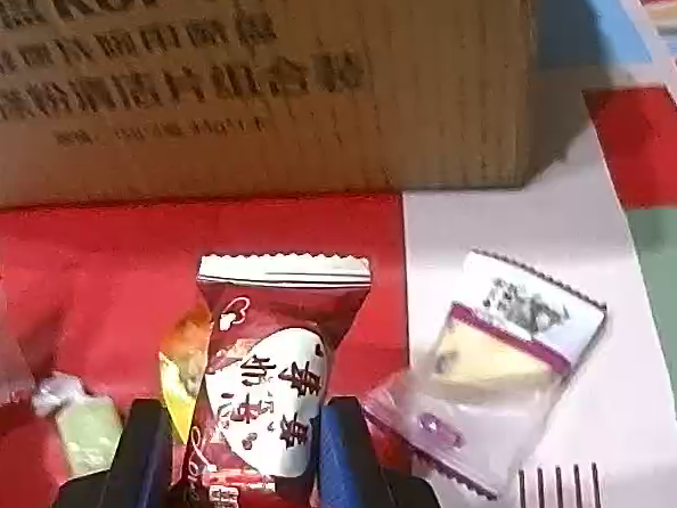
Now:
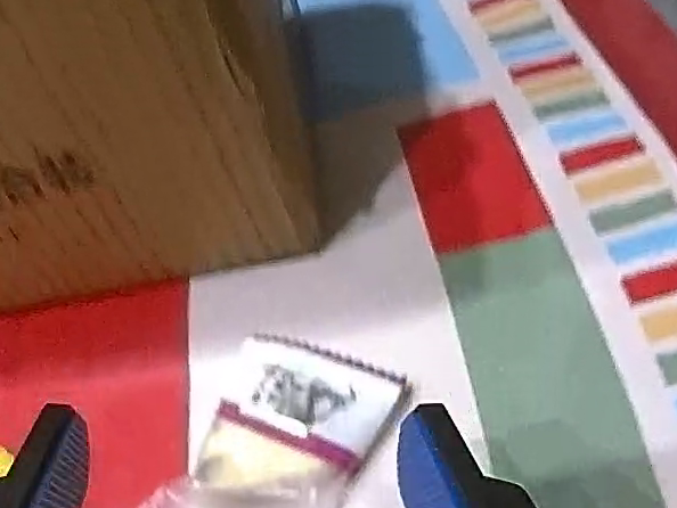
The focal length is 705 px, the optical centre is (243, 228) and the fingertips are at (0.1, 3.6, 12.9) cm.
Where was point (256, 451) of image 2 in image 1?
[486, 350]
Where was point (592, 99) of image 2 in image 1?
out of view
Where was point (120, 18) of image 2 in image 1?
out of view
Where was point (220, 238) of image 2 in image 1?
[447, 161]
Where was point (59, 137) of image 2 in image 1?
[347, 40]
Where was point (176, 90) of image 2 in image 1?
[469, 22]
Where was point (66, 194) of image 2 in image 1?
[329, 94]
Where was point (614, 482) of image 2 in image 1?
out of view
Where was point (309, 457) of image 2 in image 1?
[534, 361]
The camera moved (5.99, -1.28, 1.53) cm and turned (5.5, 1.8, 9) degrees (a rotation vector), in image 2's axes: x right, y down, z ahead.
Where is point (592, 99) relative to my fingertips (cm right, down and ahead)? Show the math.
Match in image 1: out of view, so can't triangulate
Depth by eye ≈ 20.8 cm
Right of the camera ≈ 11.4 cm
Down from the camera ≈ -4.2 cm
Offset = (right, down, depth) - fingertips = (11.4, -4.2, 20.8) - (0.1, 3.6, 12.9) = (11.3, -7.8, 7.9) cm
Is that point where the fingertips would close? no
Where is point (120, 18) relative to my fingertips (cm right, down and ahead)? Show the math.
Match in image 1: out of view, so can't triangulate
Depth by eye ≈ 14.2 cm
Right of the camera ≈ -2.6 cm
Down from the camera ≈ -4.4 cm
Offset = (right, down, depth) - fingertips = (-2.6, -4.4, 14.2) - (0.1, 3.6, 12.9) = (-2.7, -8.0, 1.3) cm
Is that point where the fingertips would close? no
